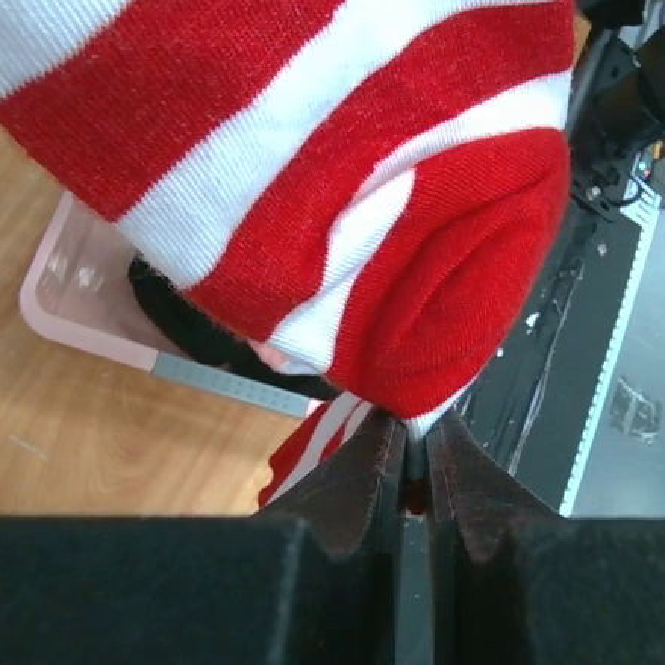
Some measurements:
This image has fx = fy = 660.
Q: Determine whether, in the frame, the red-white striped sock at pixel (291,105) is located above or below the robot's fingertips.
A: above
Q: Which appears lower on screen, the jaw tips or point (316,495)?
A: point (316,495)
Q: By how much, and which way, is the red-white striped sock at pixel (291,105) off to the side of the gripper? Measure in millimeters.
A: 16 millimeters to the left
